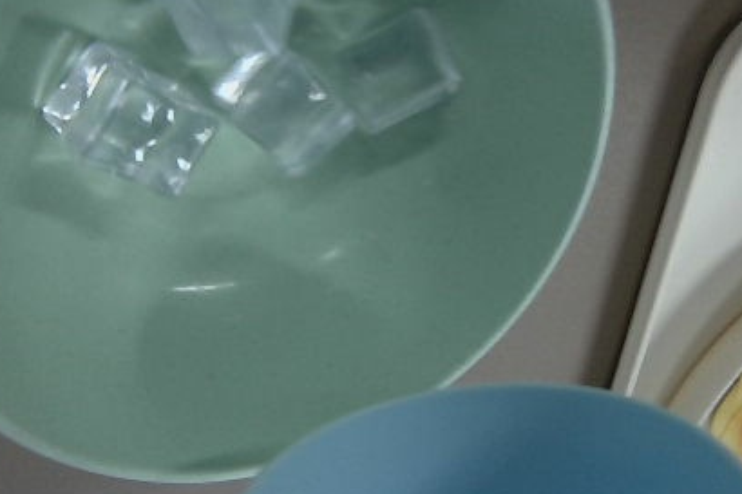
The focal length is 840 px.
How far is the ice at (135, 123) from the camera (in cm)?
17.2
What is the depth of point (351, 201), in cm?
21.7
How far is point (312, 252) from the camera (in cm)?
21.7
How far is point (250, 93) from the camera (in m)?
0.188
